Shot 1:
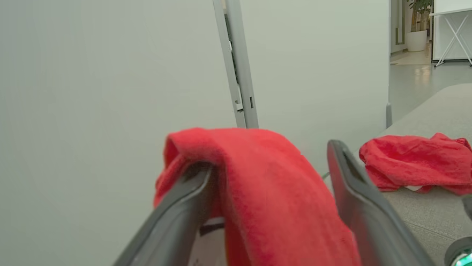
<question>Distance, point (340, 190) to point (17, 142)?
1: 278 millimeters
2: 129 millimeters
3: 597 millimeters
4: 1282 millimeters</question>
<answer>3</answer>
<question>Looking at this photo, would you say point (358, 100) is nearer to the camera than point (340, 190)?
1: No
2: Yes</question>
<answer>1</answer>
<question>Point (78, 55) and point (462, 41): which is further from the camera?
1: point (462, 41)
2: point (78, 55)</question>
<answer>1</answer>
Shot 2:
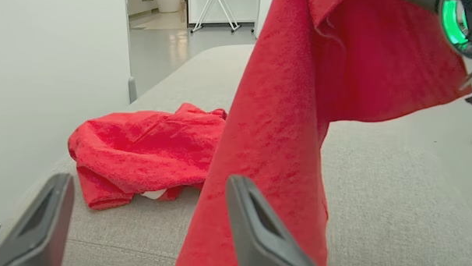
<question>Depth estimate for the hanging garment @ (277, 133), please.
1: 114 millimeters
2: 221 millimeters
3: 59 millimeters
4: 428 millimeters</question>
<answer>2</answer>
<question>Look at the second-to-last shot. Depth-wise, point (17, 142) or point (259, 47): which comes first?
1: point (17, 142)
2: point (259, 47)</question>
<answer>1</answer>
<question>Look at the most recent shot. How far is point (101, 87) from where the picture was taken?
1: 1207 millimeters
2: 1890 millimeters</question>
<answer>1</answer>
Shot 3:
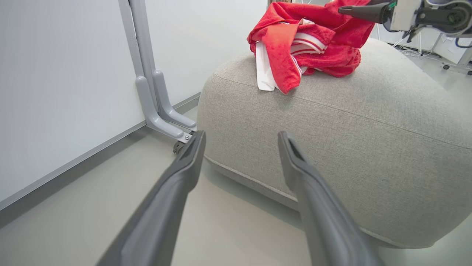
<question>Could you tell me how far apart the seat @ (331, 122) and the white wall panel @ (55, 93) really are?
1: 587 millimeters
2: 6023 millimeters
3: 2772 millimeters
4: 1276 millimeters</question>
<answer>1</answer>
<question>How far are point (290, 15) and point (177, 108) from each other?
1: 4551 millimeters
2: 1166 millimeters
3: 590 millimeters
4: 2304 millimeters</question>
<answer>3</answer>
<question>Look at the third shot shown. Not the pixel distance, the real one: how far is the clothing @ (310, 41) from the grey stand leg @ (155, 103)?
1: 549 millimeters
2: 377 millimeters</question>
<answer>1</answer>
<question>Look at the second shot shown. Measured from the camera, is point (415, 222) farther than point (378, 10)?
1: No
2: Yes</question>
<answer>2</answer>
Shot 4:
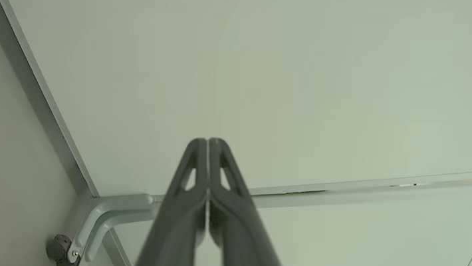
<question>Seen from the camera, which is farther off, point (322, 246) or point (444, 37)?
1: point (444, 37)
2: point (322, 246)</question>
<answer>2</answer>
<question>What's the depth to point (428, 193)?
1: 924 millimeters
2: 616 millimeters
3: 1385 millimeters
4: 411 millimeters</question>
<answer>1</answer>
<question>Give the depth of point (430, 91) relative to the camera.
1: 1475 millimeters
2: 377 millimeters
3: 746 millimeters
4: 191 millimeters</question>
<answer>3</answer>
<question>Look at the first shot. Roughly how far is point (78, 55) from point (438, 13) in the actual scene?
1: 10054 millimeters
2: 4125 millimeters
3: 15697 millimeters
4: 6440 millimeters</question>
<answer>2</answer>
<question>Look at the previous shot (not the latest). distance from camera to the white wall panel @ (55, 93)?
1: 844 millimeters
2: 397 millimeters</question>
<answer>2</answer>
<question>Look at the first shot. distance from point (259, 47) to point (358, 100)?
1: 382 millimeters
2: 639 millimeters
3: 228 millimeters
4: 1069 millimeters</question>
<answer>2</answer>
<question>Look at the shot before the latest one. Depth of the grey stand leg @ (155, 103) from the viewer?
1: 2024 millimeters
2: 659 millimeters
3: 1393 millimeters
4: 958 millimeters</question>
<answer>2</answer>
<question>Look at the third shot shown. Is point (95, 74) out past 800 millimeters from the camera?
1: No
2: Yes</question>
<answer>1</answer>
